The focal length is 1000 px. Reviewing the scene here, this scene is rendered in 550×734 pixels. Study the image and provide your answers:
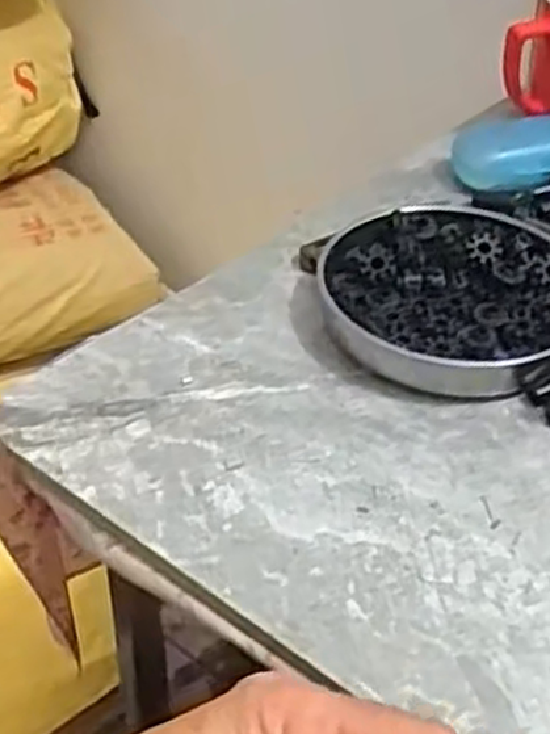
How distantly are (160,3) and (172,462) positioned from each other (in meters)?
1.157

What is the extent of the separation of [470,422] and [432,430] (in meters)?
0.021

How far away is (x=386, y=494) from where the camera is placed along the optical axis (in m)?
0.438

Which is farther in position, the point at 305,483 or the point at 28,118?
the point at 28,118

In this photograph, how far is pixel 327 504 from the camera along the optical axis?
433mm

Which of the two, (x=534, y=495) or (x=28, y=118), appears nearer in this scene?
(x=534, y=495)

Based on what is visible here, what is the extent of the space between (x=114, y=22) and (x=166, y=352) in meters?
1.073

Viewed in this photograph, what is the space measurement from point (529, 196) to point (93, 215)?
2.760ft

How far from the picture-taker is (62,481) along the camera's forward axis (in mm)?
440

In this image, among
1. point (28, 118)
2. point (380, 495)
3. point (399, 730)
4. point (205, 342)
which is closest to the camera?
point (399, 730)

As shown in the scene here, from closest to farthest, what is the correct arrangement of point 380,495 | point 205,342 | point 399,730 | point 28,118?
point 399,730 → point 380,495 → point 205,342 → point 28,118

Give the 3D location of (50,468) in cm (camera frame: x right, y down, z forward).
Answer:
(-9.8, 4.5, 44.6)

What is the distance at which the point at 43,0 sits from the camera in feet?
4.524

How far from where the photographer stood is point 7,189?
1.339m

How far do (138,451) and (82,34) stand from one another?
112.9 centimetres

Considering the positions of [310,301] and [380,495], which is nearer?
[380,495]

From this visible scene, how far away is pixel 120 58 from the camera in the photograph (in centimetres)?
145.7

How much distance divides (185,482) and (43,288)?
844mm

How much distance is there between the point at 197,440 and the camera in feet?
1.519

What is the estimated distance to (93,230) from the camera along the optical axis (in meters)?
1.343

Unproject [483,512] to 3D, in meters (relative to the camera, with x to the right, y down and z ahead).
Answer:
(0.092, 0.064, 0.432)

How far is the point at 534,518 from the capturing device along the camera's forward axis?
43.1 cm

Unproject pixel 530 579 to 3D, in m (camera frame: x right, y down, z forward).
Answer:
(0.106, 0.088, 0.403)
